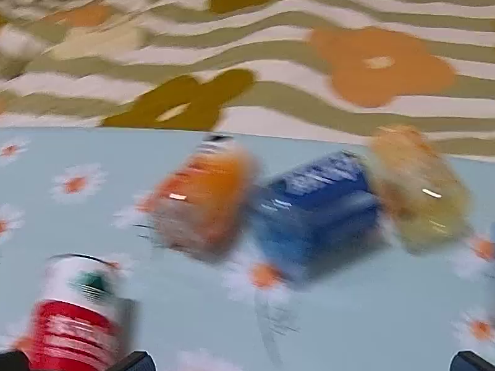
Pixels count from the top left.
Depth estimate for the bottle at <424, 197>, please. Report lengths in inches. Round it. The bottle at <424, 197> has a depth from the camera of 12 inches.
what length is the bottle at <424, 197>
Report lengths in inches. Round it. In real life, the bottle at <424, 197> is about 4 inches long.
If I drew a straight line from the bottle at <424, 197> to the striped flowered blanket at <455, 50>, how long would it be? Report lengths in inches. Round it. From the bottle at <424, 197> to the striped flowered blanket at <455, 50> it is 27 inches.
